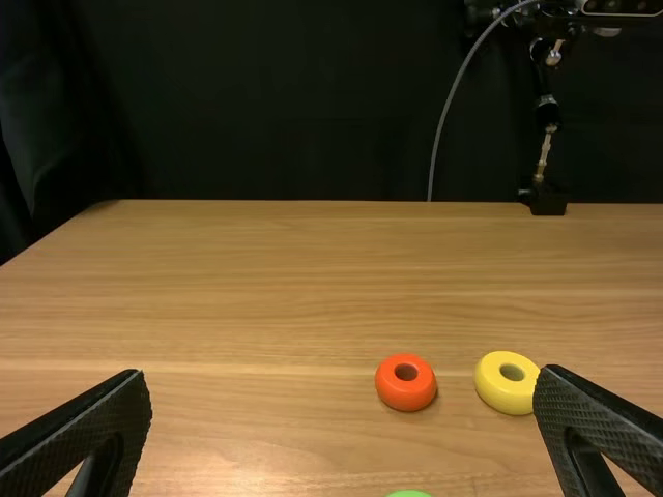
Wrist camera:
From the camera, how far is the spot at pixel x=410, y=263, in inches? about 18.1 in
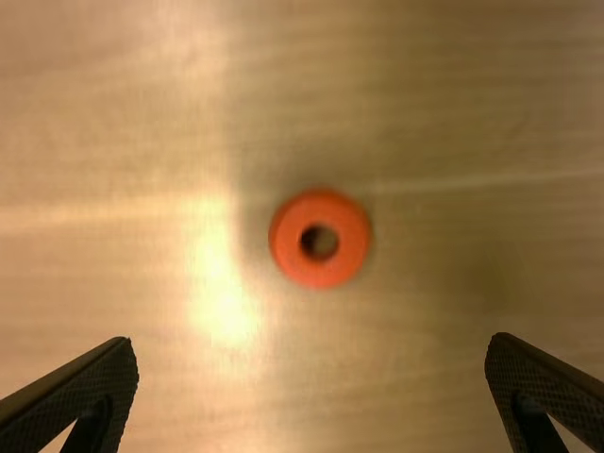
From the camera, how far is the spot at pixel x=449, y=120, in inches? about 6.2 in
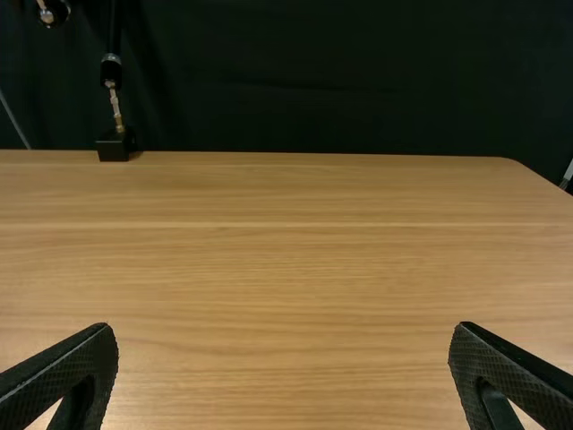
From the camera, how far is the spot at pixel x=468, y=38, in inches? about 24.6 in
